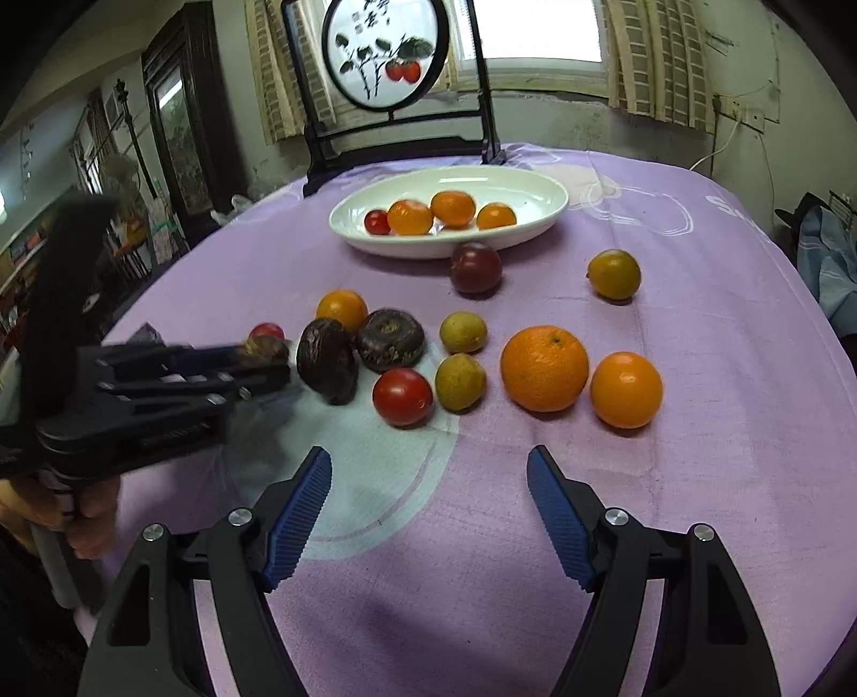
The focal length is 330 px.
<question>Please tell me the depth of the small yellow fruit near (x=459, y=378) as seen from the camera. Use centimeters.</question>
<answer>16.1 centimeters or so.</answer>
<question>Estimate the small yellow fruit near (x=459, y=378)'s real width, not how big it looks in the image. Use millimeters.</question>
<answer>I'd estimate 27 millimeters.</answer>
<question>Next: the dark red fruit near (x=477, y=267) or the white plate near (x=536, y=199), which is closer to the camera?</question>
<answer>It looks like the dark red fruit is nearer.</answer>
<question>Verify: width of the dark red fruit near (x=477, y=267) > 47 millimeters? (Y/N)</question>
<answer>N.</answer>
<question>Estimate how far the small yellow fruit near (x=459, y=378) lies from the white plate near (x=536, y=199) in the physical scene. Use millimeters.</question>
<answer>I get 285 millimeters.</answer>
